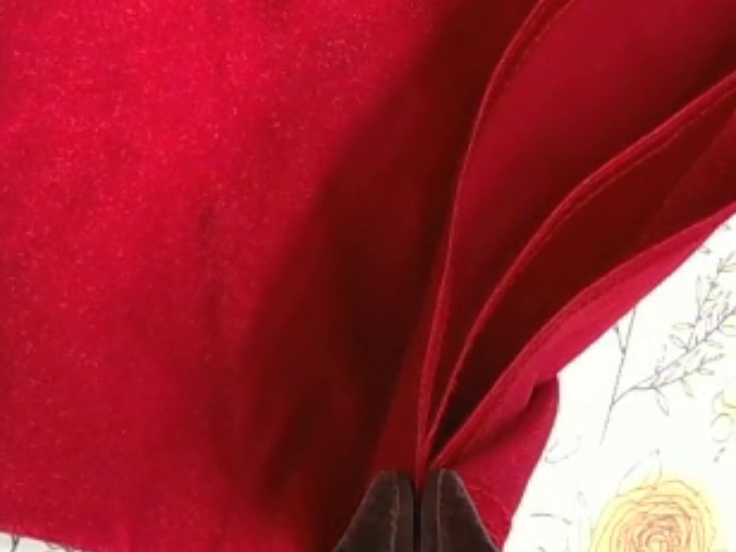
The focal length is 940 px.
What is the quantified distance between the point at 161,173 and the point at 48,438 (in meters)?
0.058

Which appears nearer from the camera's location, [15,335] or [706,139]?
[15,335]

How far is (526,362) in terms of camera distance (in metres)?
0.200

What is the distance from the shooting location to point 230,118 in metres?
0.196

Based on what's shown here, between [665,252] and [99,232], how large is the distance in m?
0.121

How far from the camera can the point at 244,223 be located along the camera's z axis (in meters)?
0.199

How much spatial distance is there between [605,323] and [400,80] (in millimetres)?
71

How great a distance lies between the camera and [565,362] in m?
0.213

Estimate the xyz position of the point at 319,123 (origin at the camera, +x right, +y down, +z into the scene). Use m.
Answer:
(-0.010, -0.031, 0.201)

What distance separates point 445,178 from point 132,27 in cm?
7.0

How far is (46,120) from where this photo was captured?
0.606ft

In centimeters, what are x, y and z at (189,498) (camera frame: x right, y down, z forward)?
(-3.8, 4.7, 19.9)

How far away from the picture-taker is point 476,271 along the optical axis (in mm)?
202

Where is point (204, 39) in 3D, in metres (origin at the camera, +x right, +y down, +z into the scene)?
(-0.032, -0.046, 0.193)

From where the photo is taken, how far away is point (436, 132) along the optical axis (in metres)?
0.207

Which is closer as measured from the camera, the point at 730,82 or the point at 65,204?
the point at 65,204

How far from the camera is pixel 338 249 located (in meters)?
0.204

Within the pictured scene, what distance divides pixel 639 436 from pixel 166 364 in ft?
0.404

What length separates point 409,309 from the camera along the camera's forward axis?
207 millimetres

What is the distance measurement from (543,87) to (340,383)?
78 millimetres
